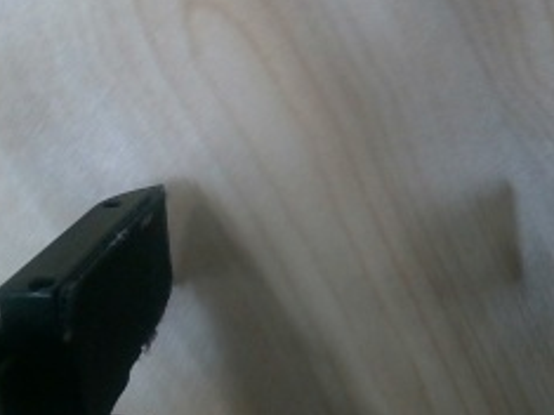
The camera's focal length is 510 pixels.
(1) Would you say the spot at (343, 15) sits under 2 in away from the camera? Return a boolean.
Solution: false
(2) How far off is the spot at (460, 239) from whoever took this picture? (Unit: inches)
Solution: about 4.2 in
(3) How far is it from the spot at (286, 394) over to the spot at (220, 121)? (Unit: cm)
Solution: about 5.9 cm
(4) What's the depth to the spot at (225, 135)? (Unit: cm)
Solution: about 10.5 cm
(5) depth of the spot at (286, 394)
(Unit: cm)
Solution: about 11.1 cm
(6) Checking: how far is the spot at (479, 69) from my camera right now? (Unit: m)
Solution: about 0.103 m
